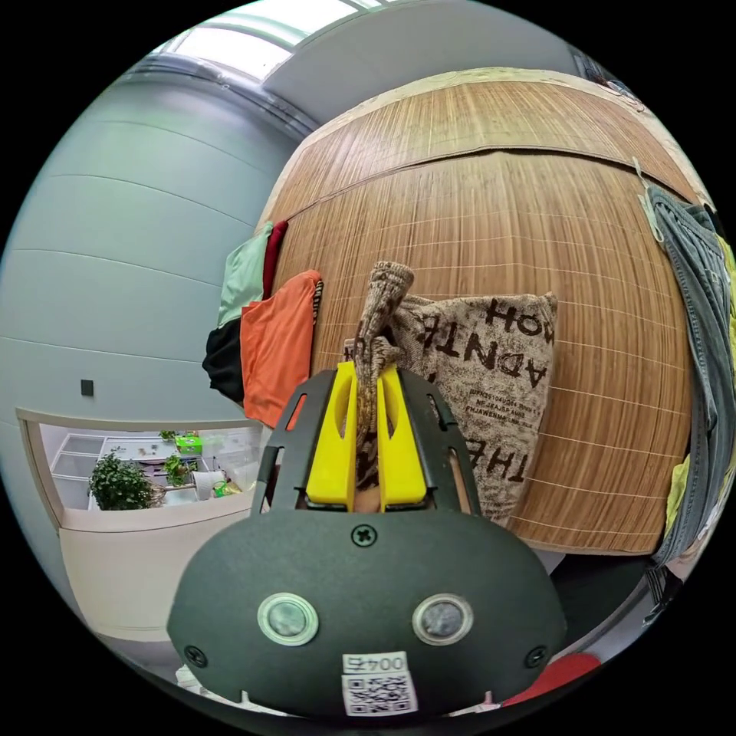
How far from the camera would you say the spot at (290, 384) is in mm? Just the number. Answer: 501
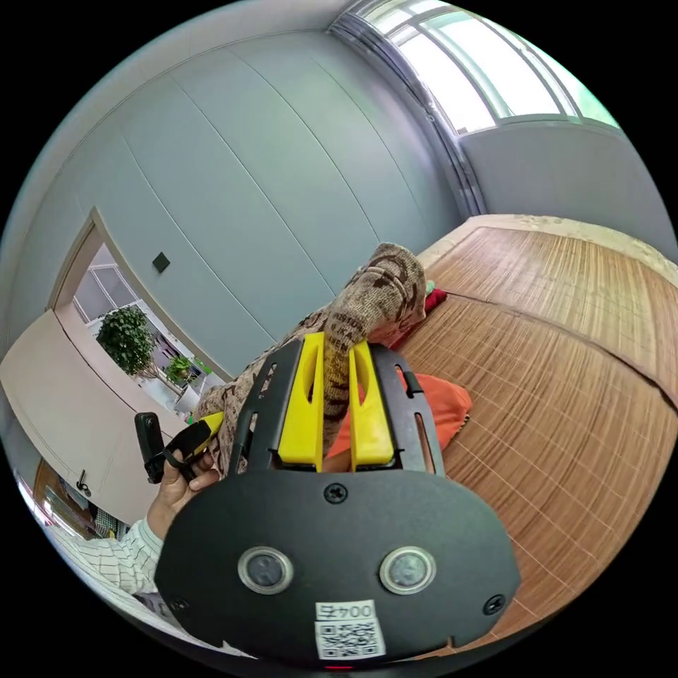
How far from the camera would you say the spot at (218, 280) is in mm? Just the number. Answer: 1085
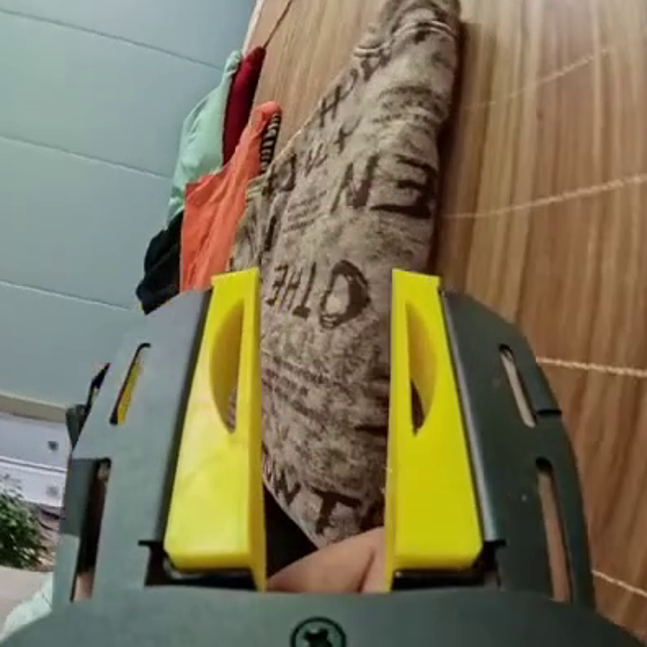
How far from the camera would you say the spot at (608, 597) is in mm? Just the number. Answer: 133
